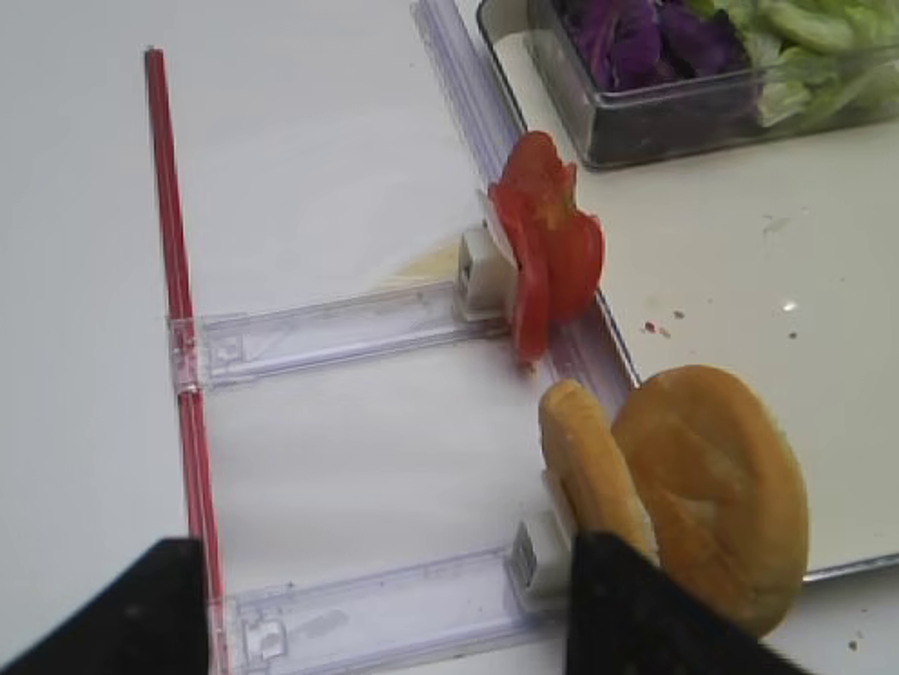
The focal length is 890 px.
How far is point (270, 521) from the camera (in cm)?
35.8
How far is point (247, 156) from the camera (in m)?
0.474
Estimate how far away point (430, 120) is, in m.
0.485
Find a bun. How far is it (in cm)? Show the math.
Position in the image: (713, 463)
Edge pixels: (676, 370), (772, 626)
Span in pixels = sqrt((772 - 676)**2 + (626 - 370)**2) = 273 px
Real span ~ 8.5 cm
Distance = focal length * real span / span in pixels = 890 * 8.5 / 273 = 27.7 cm
